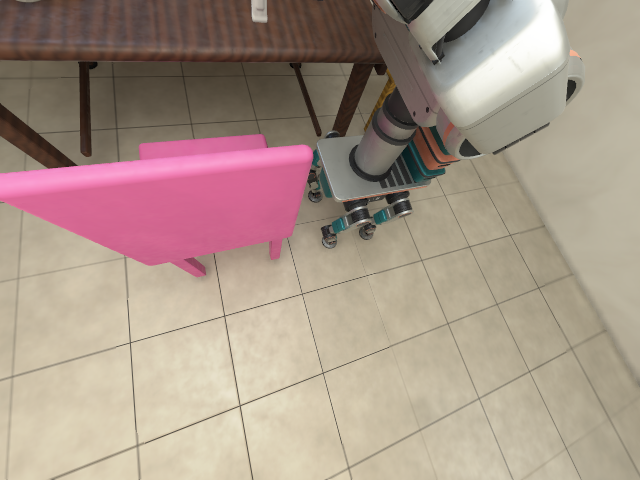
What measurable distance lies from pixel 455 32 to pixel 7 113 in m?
1.414

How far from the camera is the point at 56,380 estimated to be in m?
0.986

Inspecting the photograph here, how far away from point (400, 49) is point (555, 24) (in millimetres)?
447

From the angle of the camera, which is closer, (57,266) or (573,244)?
(57,266)

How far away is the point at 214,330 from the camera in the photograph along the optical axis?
3.827 ft

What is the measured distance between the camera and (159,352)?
1091mm

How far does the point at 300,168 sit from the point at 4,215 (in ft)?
5.459

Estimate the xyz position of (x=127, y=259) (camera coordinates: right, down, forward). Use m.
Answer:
(-0.995, 0.101, 1.189)

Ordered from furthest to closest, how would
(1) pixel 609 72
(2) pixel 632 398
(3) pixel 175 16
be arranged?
1. (2) pixel 632 398
2. (1) pixel 609 72
3. (3) pixel 175 16

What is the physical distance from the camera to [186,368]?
1.092 meters

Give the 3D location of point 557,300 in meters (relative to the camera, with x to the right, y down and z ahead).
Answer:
(1.725, 0.439, 1.670)

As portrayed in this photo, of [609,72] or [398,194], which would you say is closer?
[398,194]

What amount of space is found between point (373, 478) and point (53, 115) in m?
2.627

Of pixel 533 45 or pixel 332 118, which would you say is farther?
pixel 332 118

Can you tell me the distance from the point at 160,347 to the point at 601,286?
2.842 m

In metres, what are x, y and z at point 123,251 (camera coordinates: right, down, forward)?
(-0.512, 0.030, 0.599)

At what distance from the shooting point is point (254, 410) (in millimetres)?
1094

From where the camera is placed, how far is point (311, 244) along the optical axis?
142.1 cm

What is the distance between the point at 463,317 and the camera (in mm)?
1473

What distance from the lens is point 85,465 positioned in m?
0.923

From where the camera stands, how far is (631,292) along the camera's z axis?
1522mm

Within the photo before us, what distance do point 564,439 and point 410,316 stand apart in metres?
1.136

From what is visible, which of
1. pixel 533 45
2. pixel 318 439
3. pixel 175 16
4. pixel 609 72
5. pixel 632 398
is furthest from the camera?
pixel 632 398
